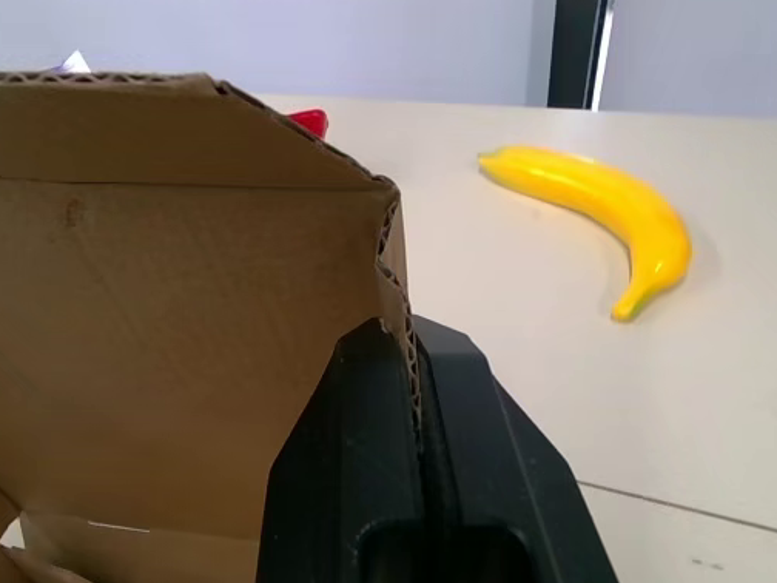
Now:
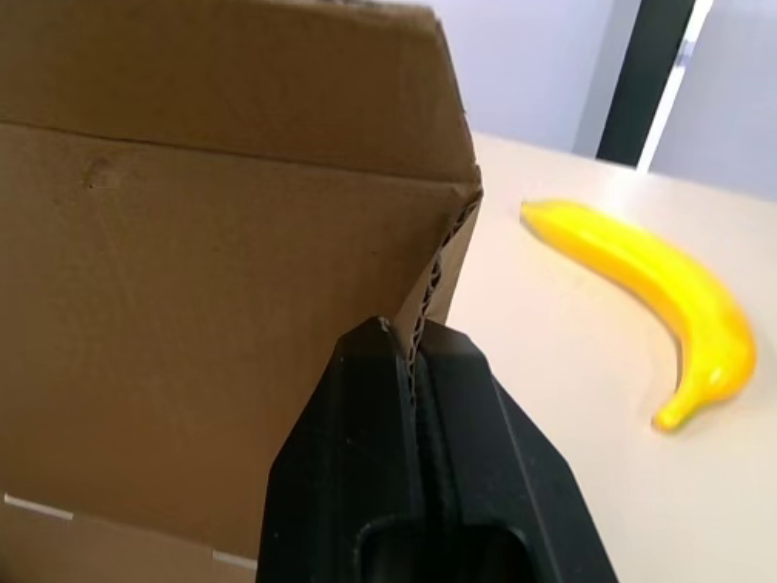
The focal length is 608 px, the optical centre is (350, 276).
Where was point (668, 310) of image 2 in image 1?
[614, 222]
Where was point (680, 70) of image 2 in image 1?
[611, 13]
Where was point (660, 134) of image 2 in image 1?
[603, 73]
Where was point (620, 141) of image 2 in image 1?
[567, 84]
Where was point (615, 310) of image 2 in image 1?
[571, 231]
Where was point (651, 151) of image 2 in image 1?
[598, 89]
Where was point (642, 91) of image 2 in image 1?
[578, 37]
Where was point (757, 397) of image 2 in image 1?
[697, 280]
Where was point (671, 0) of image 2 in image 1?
out of view
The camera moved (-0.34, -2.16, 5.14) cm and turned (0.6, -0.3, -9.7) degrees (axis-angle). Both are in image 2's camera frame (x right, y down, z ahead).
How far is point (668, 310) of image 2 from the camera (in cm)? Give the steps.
In image 1: (614, 222)
Lens distortion: small
Without the rotation = (614, 222) rotated by (-0.6, 0.3, 9.7) degrees = (622, 274)
Disparity in x = 622 − 668 = -46 px
Pixels from centre = 622 − 350 = 272 px
Depth = (focal length × move right − pixels from centre × move ahead) / disparity = (608 × (-0.34) − 272 × 5.14) / (-46) = (-206.72 − 1398.08) / (-46) = -1604.8 / (-46) = 34.9 cm
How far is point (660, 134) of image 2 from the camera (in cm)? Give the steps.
In image 1: (603, 73)
Lens distortion: small
Without the rotation = (603, 73) rotated by (-0.6, 0.3, 9.7) degrees = (636, 125)
Disparity in x = 636 − 660 = -24 px
Pixels from centre = 636 − 350 = 286 px
Depth = (focal length × move right − pixels from centre × move ahead) / disparity = (608 × (-0.34) − 286 × 5.14) / (-24) = (-206.72 − 1470.04) / (-24) = -1676.76 / (-24) = 69.9 cm
